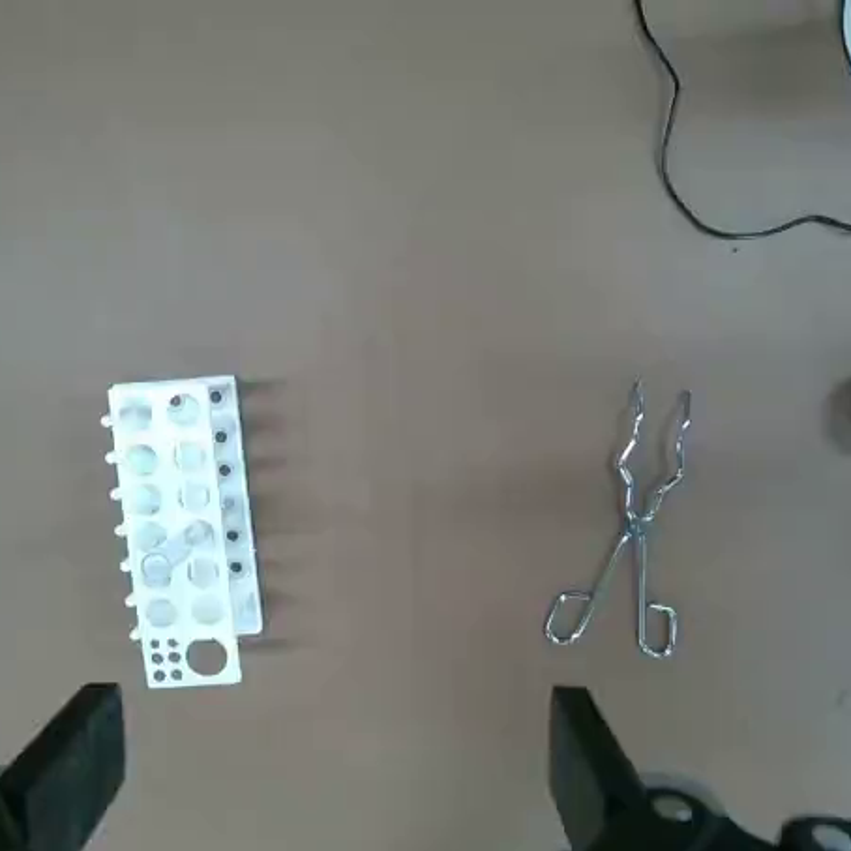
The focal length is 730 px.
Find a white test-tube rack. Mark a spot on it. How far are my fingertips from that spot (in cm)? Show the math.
Where the fingertips would meet: pixel (341, 696), depth ≈ 15.6 cm
White test-tube rack: pixel (182, 535), depth ≈ 51.8 cm
Ahead = object depth - fingertip depth = 51.8 - 15.6 = 36.2 cm
Right of the fingertips ≈ -13.2 cm
Down from the fingertips ≈ 0.3 cm
Total distance = √(ahead² + right² + down²) = √(36.2² + (-13.2)² + 0.3²) = 38.5 cm
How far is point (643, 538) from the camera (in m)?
0.608
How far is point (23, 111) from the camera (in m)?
0.559
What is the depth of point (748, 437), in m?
0.593
